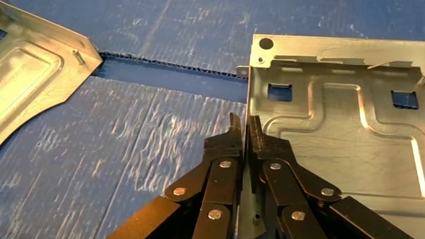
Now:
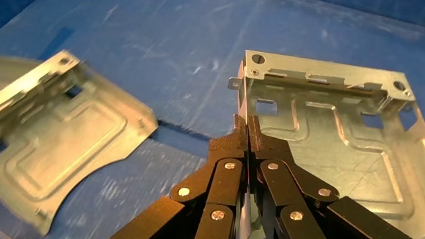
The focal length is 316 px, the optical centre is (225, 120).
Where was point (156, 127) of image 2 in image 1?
[100, 61]
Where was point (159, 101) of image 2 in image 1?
[102, 32]
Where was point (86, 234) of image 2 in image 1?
[21, 196]
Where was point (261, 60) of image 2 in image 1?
moved
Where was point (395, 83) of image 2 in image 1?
moved
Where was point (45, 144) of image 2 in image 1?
out of view
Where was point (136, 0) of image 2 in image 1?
out of view
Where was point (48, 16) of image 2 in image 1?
out of view
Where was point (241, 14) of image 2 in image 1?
out of view
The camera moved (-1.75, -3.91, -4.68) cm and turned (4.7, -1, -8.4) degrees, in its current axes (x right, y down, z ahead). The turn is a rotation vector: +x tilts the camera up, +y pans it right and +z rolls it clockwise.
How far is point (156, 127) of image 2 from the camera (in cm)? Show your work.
Same point in image 1: (100, 61)
Lens distortion: small
Corrected for the turn = (100, 61) rotated by (-4.7, 1, 8.4) degrees = (116, 71)
Disparity in y = 71 − 127 = -56 px
Pixels from centre = 71 − 120 = -49 px
Depth = (focal length × move down − pixels from centre × move ahead) ÷ disparity = (316 × (-3.91) − (-49) × (-4.68)) ÷ (-56) = (-1235.56 − 229.32) ÷ (-56) = -1464.88 ÷ (-56) = 26.2 cm
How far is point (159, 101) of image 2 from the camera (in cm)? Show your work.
Same point in image 1: (102, 32)
Lens distortion: small
Corrected for the turn = (102, 32) rotated by (-4.7, 1, 8.4) degrees = (123, 44)
Disparity in y = 44 − 101 = -57 px
Pixels from centre = 44 − 120 = -76 px
Depth = (focal length × move down − pixels from centre × move ahead) ÷ disparity = (316 × (-3.91) − (-76) × (-4.68)) ÷ (-57) = (-1235.56 − 355.68) ÷ (-57) = -1591.24 ÷ (-57) = 27.9 cm
